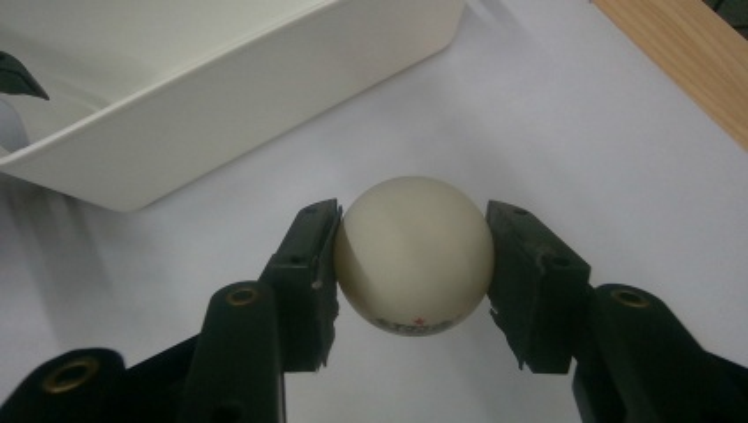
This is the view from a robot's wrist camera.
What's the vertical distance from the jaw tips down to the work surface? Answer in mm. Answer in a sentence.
The tool tip's height over the work surface is 129 mm.
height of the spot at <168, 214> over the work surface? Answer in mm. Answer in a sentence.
Relative to the work surface, the height of the spot at <168, 214> is 0 mm.
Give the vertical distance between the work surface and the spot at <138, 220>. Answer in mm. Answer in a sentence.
The spot at <138, 220> is 0 mm above the work surface.
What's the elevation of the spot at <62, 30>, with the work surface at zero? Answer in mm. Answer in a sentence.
Measured up from the work surface, the spot at <62, 30> is at 62 mm.
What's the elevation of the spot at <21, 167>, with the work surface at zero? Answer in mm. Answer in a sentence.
Relative to the work surface, the height of the spot at <21, 167> is 89 mm.
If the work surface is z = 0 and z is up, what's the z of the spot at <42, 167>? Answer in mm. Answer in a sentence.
The spot at <42, 167> is 84 mm above the work surface.
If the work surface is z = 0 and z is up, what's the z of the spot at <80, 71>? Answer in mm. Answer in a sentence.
Relative to the work surface, the height of the spot at <80, 71> is 34 mm.
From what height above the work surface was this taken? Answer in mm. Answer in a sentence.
The lens's height over the work surface is 239 mm.
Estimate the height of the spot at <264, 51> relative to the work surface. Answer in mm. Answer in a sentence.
Relative to the work surface, the height of the spot at <264, 51> is 87 mm.
